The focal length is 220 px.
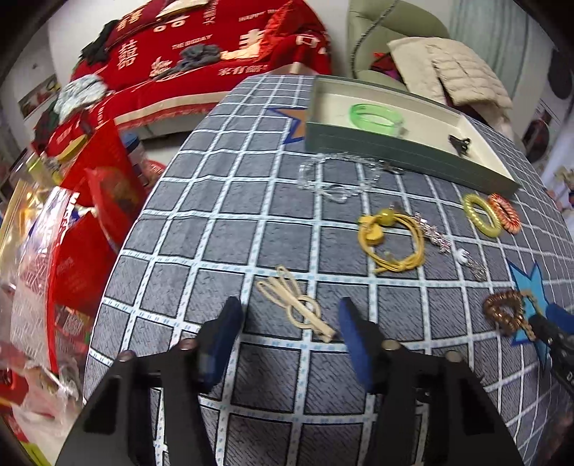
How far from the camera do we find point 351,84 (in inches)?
11.61

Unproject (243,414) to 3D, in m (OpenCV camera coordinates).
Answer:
(-0.025, 0.092, 0.093)

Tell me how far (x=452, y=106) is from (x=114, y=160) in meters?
0.96

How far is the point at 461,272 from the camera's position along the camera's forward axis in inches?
5.43

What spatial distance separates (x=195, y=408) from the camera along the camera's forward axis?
4.7 cm

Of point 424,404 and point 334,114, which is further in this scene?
point 334,114

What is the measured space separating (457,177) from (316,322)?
22.4 centimetres

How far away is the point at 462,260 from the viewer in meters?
0.14

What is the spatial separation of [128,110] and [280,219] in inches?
54.93

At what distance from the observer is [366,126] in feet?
0.76

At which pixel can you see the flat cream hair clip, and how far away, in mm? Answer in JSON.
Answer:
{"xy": [297, 303], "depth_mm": 126}

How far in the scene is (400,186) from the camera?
18.8 centimetres

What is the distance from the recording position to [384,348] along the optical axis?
73 mm

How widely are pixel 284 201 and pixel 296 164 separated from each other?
51 mm

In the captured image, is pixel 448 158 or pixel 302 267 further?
pixel 448 158

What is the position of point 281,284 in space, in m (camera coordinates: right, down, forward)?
(-0.005, 0.024, 0.137)

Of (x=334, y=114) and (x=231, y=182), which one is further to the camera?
(x=334, y=114)

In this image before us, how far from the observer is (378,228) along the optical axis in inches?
6.01
